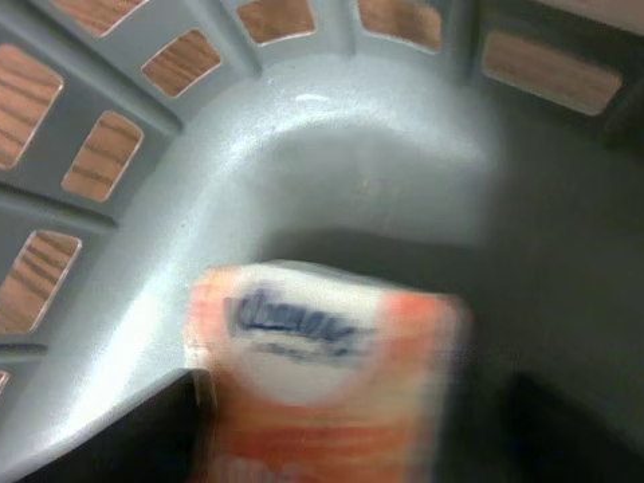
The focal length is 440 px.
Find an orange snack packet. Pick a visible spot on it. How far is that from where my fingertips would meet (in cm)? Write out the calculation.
Where the fingertips would meet: at (347, 396), depth ≈ 9.5 cm
Orange snack packet: at (319, 346), depth ≈ 7.9 cm
Forward = object depth - fingertip depth = 7.9 - 9.5 = -1.6 cm
Right of the fingertips ≈ -0.5 cm
Down from the fingertips ≈ -1.5 cm
Straight-line distance = √(forward² + right² + down²) = √((-1.6)² + (-0.5)² + (-1.5)²) = 2.2 cm
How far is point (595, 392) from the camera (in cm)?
9.4
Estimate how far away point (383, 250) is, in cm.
10.8
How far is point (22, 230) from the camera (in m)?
0.089
